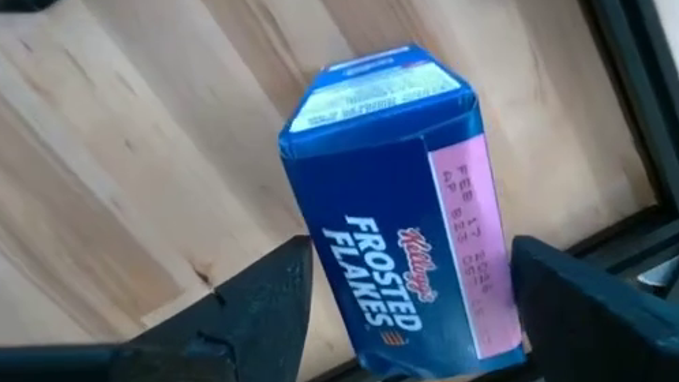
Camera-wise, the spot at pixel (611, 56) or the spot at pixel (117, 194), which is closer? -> spot at pixel (611, 56)
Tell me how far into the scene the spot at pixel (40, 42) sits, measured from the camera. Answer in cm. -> 20.4
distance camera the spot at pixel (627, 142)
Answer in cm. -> 21.1
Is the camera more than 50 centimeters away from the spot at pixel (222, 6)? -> No
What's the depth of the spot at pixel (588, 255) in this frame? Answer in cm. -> 22.3
